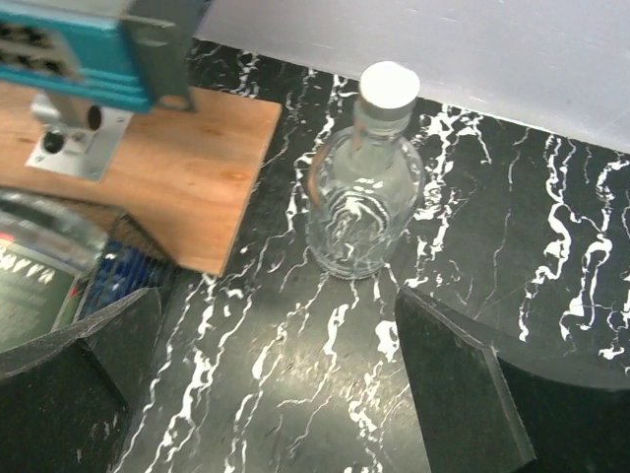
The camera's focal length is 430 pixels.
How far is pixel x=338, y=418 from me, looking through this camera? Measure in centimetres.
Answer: 40.0 centimeters
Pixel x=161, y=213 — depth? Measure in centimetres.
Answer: 46.0 centimeters
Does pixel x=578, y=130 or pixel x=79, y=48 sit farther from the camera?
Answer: pixel x=578, y=130
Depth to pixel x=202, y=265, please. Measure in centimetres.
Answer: 43.9 centimeters
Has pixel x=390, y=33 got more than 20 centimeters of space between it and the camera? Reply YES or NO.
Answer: YES
